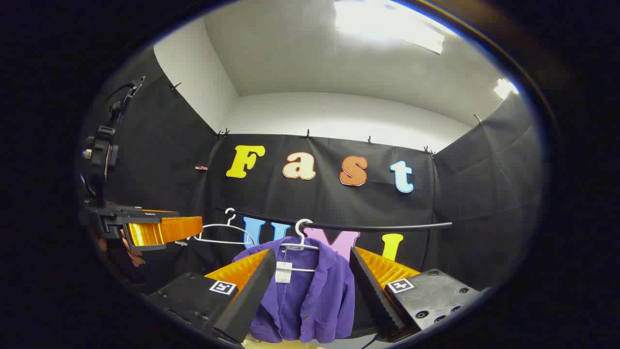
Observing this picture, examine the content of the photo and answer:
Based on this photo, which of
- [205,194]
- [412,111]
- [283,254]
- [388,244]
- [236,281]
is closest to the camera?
[236,281]

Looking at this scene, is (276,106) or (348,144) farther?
(276,106)

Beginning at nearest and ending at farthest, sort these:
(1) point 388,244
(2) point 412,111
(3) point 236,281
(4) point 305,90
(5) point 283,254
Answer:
(3) point 236,281
(5) point 283,254
(1) point 388,244
(2) point 412,111
(4) point 305,90

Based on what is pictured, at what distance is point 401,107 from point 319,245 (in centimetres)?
235.9

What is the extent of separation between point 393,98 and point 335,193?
2.001 m

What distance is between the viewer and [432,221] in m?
0.847

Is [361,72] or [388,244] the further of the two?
[361,72]

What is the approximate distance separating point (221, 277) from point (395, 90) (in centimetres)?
251.7

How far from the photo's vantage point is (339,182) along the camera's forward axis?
1015 mm

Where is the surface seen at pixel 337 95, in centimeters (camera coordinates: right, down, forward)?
(38.6, -138.1, 196.0)

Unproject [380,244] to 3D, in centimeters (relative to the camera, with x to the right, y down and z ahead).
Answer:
(43.5, 47.0, 81.6)

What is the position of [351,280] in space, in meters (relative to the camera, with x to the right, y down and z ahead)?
(0.139, 0.397, 0.406)

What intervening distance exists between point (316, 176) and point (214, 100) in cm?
189.2

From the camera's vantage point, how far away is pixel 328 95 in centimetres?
196.9

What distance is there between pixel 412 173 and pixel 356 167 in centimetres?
46.9

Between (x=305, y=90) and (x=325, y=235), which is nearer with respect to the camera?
(x=325, y=235)

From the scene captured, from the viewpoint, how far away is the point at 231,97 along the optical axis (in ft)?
6.382

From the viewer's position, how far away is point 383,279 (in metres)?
0.078

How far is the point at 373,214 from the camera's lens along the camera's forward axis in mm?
909

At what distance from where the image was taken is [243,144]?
1.181 m

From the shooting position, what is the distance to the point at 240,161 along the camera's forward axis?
110.2 centimetres

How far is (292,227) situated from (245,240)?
1.096ft

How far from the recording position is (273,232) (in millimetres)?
872
